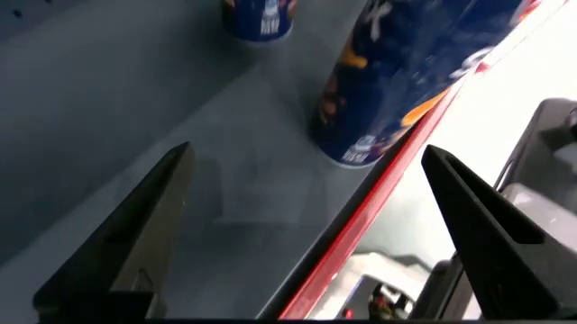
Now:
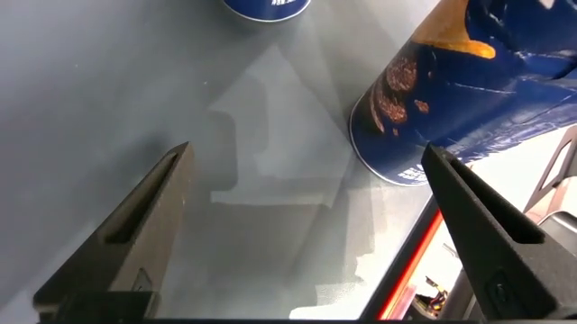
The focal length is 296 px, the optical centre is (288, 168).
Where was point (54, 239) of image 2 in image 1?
[99, 176]
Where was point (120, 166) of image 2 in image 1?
[148, 132]
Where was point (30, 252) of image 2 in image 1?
[82, 182]
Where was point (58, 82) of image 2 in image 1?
[109, 75]
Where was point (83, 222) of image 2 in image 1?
[119, 166]
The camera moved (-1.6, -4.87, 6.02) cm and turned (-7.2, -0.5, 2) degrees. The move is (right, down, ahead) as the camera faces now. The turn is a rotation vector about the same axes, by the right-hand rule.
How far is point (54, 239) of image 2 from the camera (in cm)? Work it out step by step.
Match in image 1: (99, 176)
Lens distortion: small
Without the rotation = (99, 176) rotated by (7.2, 0.5, -2) degrees = (102, 145)
Parallax in y = 145 - 239 = -94 px
Pixels from centre = 145 - 168 = -23 px
Depth = (focal length * move down - pixels from centre * move ahead) / parallax = (296 * (-4.87) - (-23) * 6.02) / (-94) = (-1441.52 - (-138.46)) / (-94) = -1303.06 / (-94) = 13.9 cm
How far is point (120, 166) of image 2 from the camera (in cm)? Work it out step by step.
Match in image 1: (148, 132)
Lens distortion: small
Without the rotation = (148, 132) rotated by (7.2, 0.5, -2) degrees = (146, 99)
Parallax in y = 99 - 166 = -67 px
Pixels from centre = 99 - 168 = -69 px
Depth = (focal length * move down - pixels from centre * move ahead) / parallax = (296 * (-4.87) - (-69) * 6.02) / (-67) = (-1441.52 - (-415.38)) / (-67) = -1026.14 / (-67) = 15.3 cm
